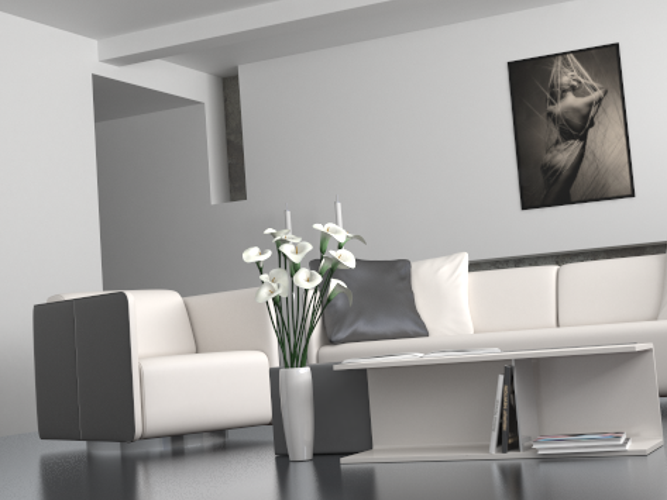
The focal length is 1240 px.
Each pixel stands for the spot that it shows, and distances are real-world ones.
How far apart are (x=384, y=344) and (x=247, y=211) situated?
133 inches

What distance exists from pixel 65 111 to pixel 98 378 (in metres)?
3.03

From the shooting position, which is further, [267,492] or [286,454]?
[286,454]

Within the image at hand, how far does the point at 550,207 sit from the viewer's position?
26.7ft

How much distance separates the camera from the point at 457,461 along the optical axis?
12.7 feet

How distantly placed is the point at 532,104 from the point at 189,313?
3265 millimetres

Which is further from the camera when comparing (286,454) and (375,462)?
(286,454)

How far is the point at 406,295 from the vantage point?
6.34 m

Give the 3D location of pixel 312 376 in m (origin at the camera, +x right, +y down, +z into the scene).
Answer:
(-0.08, 0.45, 4.44)

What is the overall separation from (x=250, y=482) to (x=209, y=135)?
19.5 ft

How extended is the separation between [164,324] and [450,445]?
205 cm

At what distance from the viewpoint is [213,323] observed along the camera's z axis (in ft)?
19.0

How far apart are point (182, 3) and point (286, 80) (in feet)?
5.58

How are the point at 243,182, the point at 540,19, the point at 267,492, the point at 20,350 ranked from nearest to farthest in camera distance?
the point at 267,492 → the point at 20,350 → the point at 540,19 → the point at 243,182

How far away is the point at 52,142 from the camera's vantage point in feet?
25.1

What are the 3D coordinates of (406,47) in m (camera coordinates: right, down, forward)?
(0.51, -1.42, 8.63)

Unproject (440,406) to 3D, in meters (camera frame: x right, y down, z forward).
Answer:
(0.36, 0.52, 4.20)

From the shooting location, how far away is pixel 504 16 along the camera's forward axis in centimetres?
832

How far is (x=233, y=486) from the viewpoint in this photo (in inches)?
141

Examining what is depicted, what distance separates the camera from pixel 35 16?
7486 mm

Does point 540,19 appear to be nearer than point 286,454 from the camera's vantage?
No

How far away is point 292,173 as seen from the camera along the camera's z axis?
899 centimetres

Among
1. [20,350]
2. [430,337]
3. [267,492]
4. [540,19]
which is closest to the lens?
[267,492]
